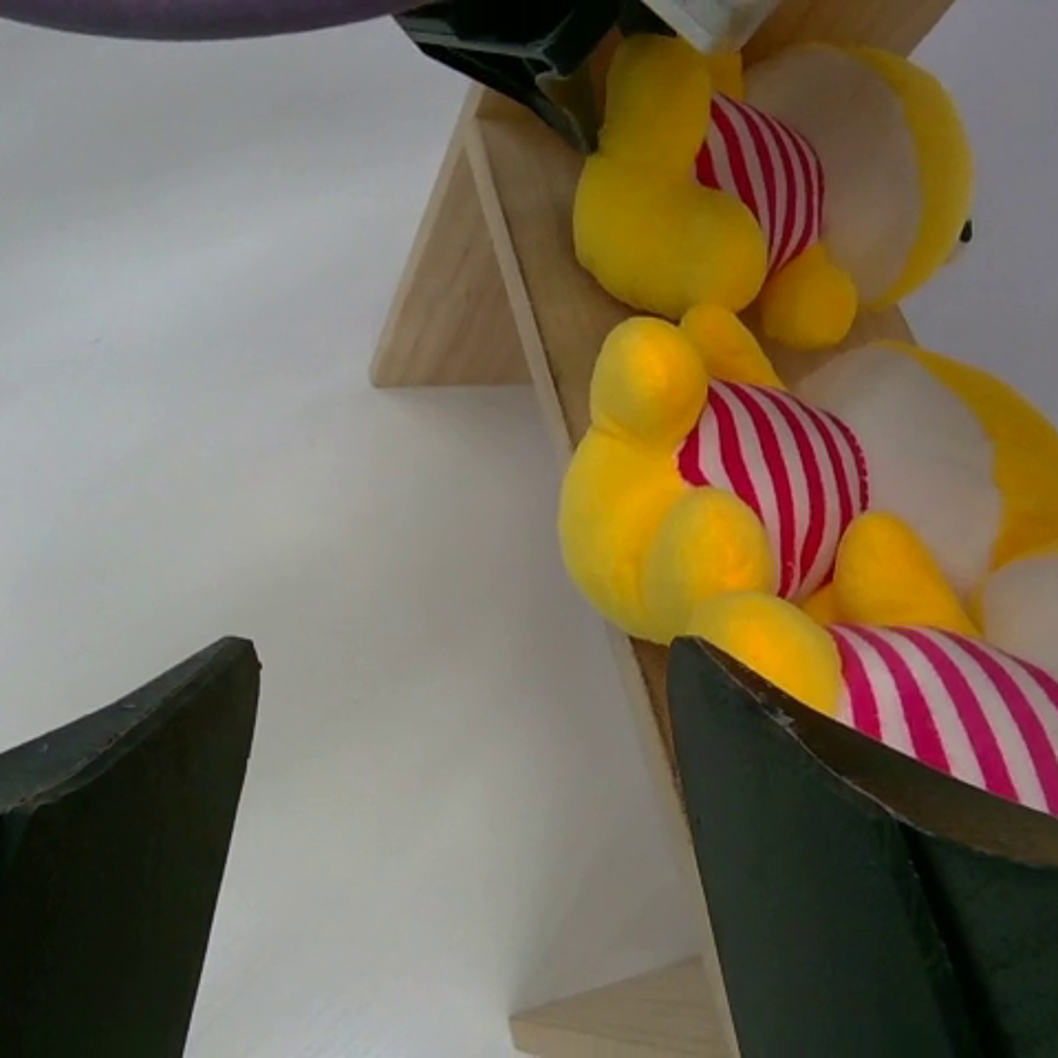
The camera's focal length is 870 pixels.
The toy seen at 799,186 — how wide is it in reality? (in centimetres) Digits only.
15.6
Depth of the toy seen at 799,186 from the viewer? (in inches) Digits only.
12.5
